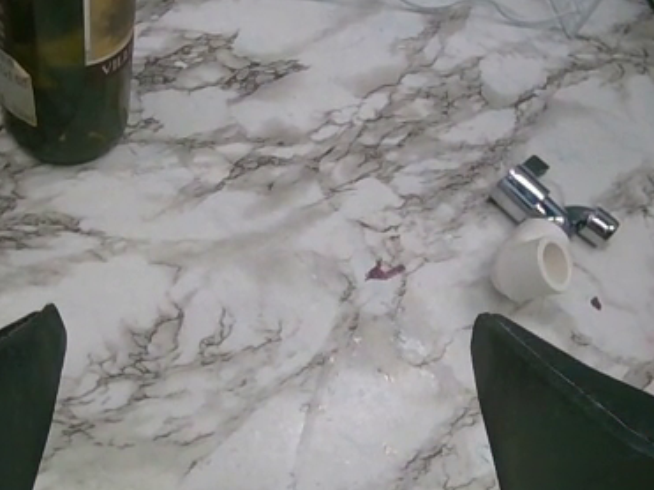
Comparing how far the spot at (127, 30) and the spot at (231, 277) are from the camera, the farther is the spot at (231, 277).
Looking through the camera, the spot at (238, 237) is about 0.411 m away.
From the lens, the spot at (52, 344) is about 0.140 m away.
